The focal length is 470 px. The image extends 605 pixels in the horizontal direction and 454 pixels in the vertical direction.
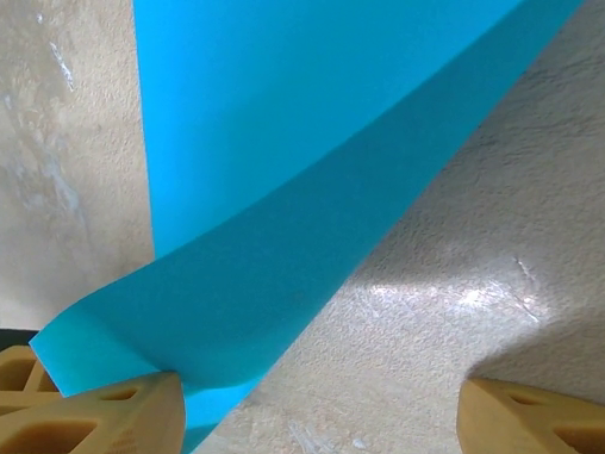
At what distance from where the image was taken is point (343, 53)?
7.0cm

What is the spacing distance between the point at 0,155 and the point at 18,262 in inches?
2.08

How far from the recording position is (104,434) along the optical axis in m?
0.069

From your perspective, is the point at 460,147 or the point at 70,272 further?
the point at 70,272

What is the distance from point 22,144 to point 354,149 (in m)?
0.126

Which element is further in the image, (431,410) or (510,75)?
(431,410)

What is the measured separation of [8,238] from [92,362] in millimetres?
120

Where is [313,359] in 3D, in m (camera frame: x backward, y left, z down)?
(-0.113, -0.003, 0.032)

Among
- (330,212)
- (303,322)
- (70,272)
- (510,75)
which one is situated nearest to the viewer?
(510,75)

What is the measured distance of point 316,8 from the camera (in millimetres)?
70

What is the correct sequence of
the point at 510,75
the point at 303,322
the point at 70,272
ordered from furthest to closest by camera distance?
the point at 70,272
the point at 303,322
the point at 510,75

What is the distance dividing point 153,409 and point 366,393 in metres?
0.048

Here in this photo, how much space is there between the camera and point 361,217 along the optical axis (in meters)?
0.083

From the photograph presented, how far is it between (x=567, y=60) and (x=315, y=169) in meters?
0.041

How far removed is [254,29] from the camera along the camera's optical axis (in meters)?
0.077

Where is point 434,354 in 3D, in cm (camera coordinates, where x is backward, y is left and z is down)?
(-9.0, -2.6, 2.5)

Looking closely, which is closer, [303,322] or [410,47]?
[410,47]

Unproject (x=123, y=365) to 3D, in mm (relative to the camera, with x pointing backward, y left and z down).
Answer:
(-101, 38, 29)

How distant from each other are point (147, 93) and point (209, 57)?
0.086ft

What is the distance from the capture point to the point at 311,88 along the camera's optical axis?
76mm

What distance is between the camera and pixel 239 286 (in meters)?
0.096

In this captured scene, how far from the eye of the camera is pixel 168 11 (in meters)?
0.088

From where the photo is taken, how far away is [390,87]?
2.69 inches
